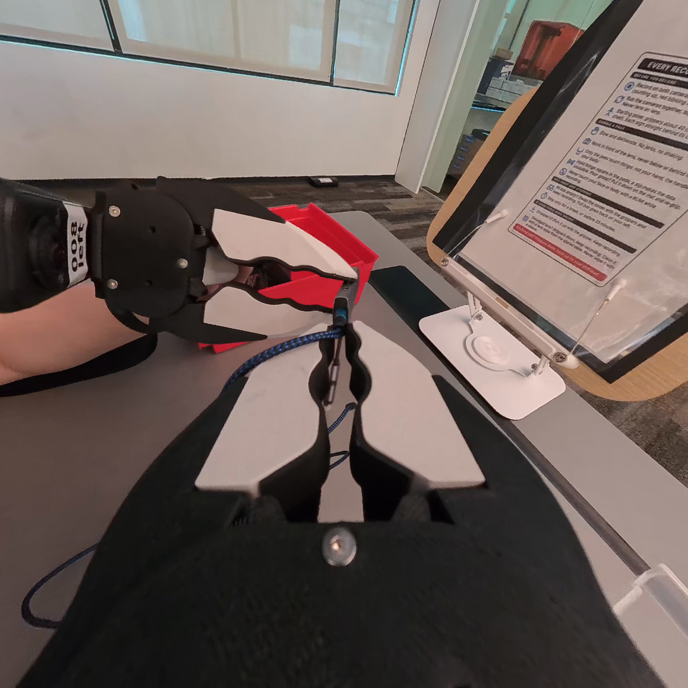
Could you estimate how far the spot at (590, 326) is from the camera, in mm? 309 millimetres
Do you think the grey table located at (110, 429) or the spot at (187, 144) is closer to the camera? The grey table located at (110, 429)
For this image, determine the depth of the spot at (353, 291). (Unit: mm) 193 millimetres
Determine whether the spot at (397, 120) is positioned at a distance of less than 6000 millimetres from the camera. Yes
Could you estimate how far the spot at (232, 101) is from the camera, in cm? 223.7 centimetres
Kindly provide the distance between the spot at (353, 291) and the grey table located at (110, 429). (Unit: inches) 12.9 inches
